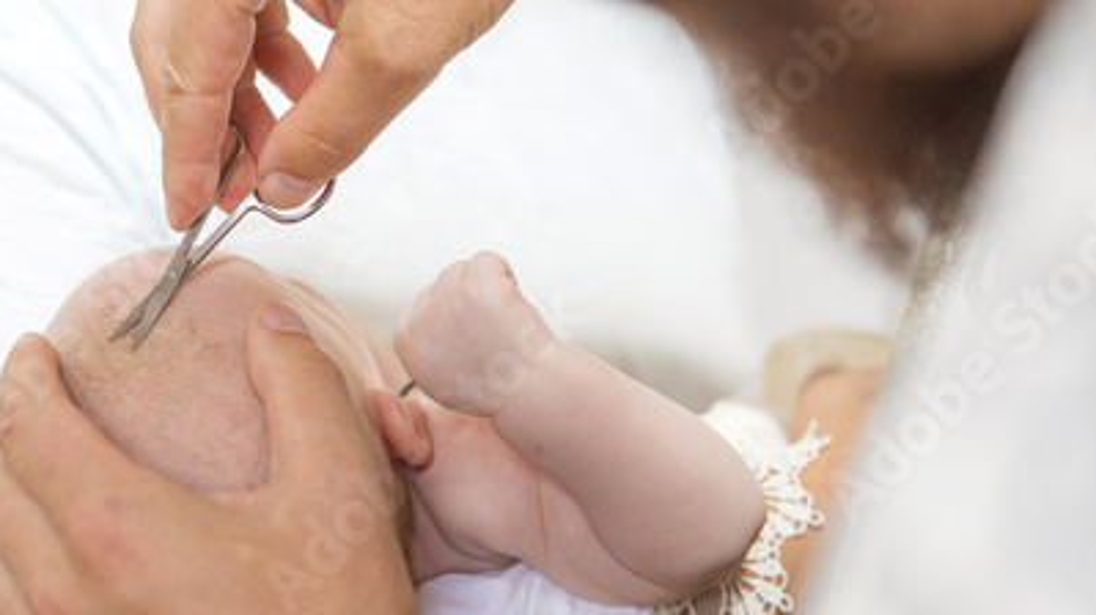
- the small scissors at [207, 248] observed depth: 64.9 centimetres
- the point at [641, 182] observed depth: 91.2 centimetres
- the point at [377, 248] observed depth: 87.7 centimetres
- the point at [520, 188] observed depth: 89.4 centimetres
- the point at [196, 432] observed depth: 62.4 centimetres
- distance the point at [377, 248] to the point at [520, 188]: 7.3 centimetres
